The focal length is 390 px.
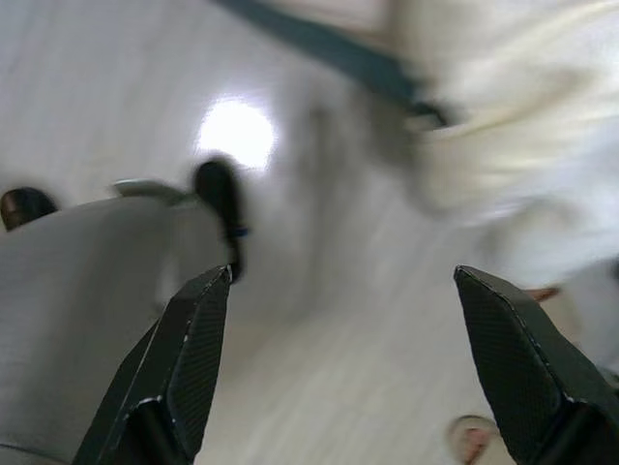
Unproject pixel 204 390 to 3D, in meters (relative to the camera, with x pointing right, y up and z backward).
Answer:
(-0.023, -0.035, -0.086)

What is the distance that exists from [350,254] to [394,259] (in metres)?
0.073

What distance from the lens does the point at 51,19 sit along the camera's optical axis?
509mm

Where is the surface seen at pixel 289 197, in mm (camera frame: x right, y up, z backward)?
(-31, 49, -592)

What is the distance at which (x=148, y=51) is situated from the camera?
1.733ft

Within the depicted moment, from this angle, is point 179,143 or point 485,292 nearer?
point 485,292

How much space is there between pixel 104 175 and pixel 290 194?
10.80 inches

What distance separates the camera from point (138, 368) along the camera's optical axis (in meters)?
0.072

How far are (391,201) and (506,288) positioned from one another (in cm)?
53.5

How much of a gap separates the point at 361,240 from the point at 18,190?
0.506 m

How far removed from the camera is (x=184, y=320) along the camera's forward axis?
8.2 cm

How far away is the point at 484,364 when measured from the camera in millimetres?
101

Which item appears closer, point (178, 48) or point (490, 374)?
point (490, 374)

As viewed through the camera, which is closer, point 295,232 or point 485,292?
point 485,292

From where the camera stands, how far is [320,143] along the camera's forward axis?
581mm

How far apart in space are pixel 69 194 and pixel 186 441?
1.975ft

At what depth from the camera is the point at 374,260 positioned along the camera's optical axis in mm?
629

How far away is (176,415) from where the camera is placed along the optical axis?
0.235 feet

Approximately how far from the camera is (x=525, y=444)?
0.077 meters

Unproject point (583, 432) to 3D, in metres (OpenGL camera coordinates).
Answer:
(0.047, -0.035, -0.067)
